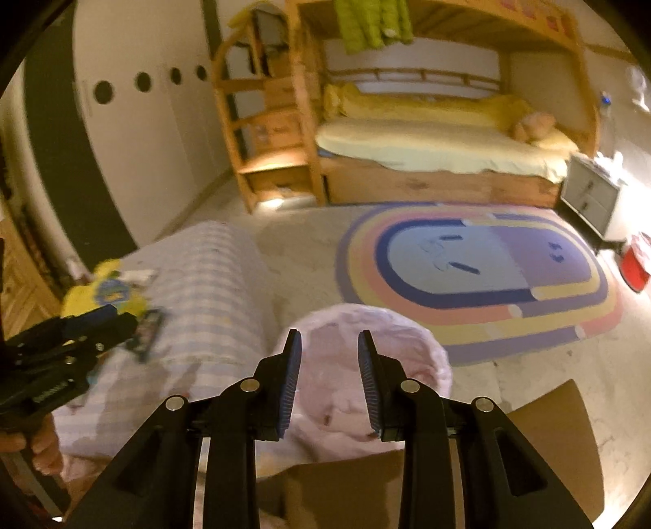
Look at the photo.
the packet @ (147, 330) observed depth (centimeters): 25
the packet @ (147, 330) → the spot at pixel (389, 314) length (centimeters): 39
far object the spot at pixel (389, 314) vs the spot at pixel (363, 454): spot at pixel (389, 314)
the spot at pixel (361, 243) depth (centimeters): 106
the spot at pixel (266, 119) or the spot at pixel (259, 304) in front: spot at pixel (259, 304)
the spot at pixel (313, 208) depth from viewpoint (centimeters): 136
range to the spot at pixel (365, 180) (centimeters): 122
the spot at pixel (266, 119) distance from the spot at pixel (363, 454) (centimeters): 170
